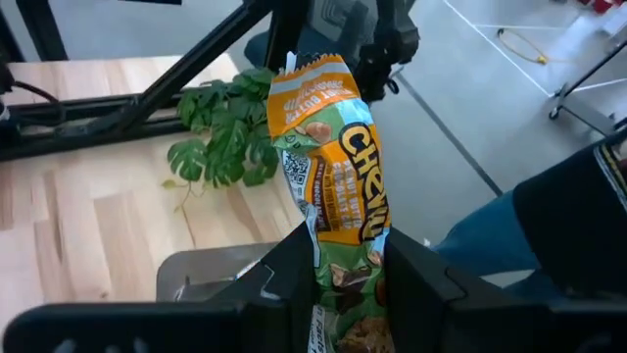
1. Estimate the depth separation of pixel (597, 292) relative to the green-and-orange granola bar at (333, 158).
46.4 cm.
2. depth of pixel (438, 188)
184.2 cm.
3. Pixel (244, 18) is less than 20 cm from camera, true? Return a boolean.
False
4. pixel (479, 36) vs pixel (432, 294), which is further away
Pixel (479, 36).
